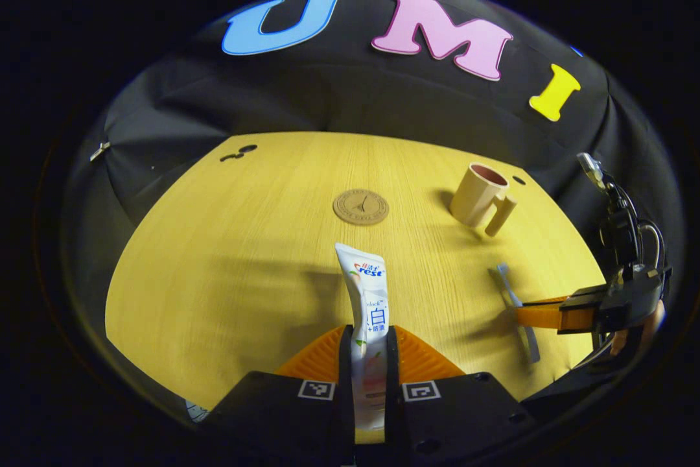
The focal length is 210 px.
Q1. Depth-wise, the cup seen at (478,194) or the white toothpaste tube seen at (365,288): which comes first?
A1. The white toothpaste tube is closer to the camera.

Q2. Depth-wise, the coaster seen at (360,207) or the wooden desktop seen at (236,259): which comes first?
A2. The wooden desktop is closer to the camera.

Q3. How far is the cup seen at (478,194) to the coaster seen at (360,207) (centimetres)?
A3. Looks like 18.8 centimetres.

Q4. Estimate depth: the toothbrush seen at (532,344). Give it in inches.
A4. That's 7.2 inches.

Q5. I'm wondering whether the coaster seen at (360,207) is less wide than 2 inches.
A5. No

